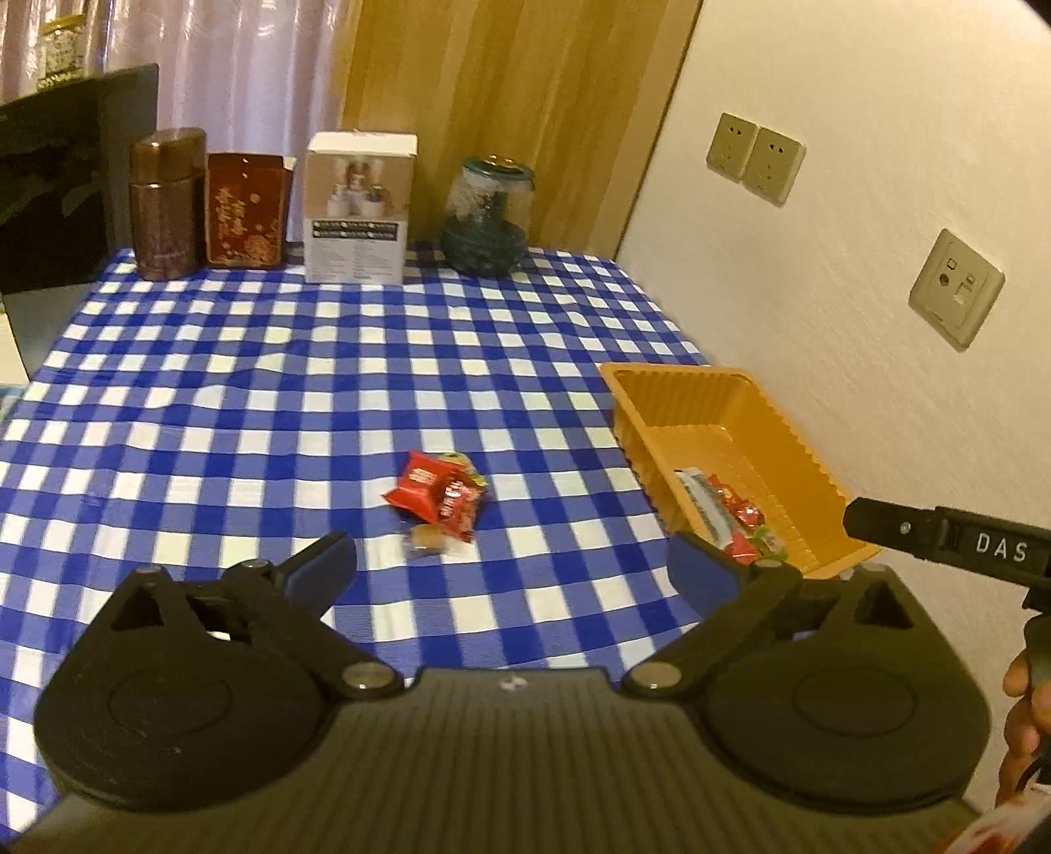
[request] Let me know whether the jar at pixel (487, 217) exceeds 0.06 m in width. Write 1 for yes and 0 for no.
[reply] 1
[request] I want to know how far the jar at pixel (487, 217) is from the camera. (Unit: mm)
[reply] 623 mm
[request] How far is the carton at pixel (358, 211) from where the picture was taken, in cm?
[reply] 54.3 cm
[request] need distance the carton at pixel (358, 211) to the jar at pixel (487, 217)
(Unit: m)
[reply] 0.174 m
